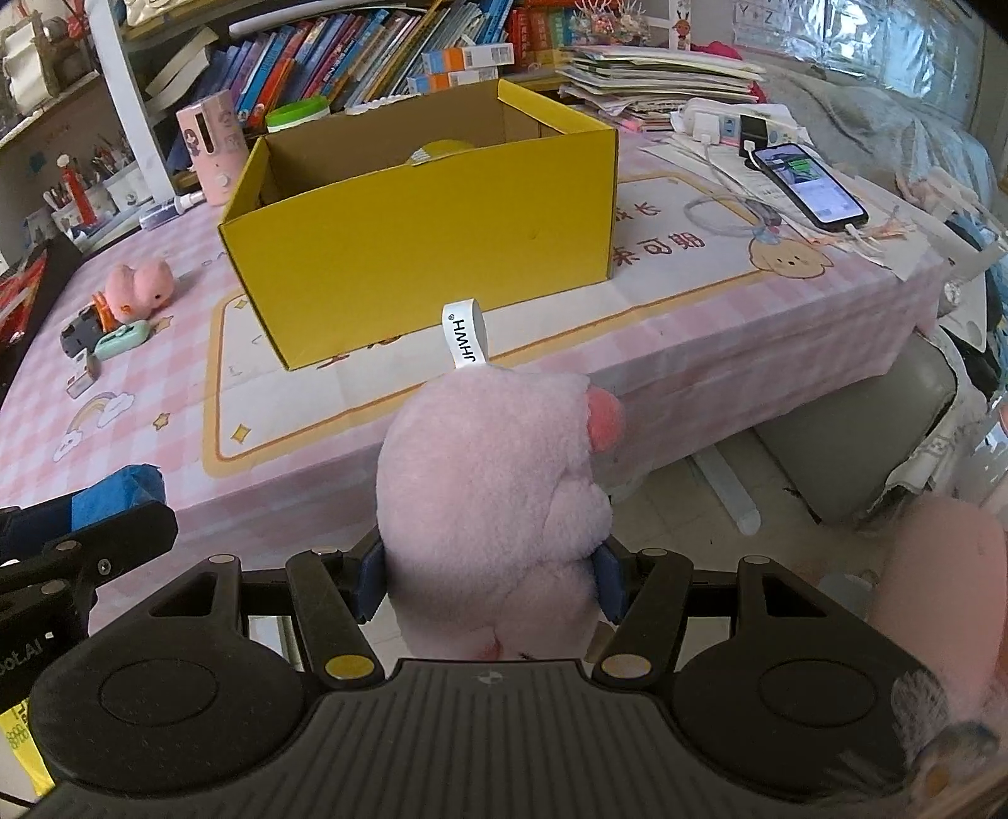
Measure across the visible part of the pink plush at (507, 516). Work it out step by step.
Physical size ≈ 5.8 cm
Edge pixels: (377, 502), (610, 528)
Apparent size = √((610 - 377)² + (528 - 502)²) = 234 px
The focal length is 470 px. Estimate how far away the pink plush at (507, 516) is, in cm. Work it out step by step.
Depth = focal length · physical size / apparent size = 470 · 5.8 / 234 = 11.6 cm
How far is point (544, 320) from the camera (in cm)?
32.0
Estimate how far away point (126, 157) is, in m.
0.617
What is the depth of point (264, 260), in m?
0.242
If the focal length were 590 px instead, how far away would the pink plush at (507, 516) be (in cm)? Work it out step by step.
Depth = focal length · physical size / apparent size = 590 · 5.8 / 234 = 14.6 cm
